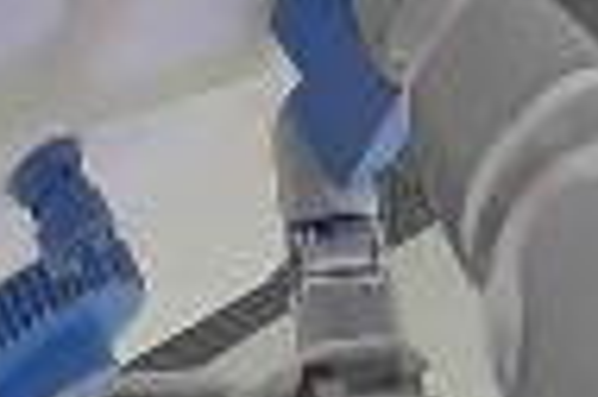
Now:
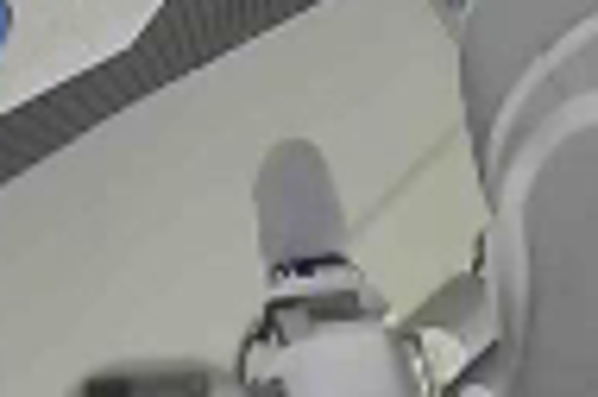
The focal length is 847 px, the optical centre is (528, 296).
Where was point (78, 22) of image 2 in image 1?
[217, 269]
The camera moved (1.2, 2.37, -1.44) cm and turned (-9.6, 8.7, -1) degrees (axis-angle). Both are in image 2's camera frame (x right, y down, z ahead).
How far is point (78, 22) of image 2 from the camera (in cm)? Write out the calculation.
In image 1: (217, 269)
Lens distortion: too large to triangulate
Estimated depth ≈ 27.8 cm
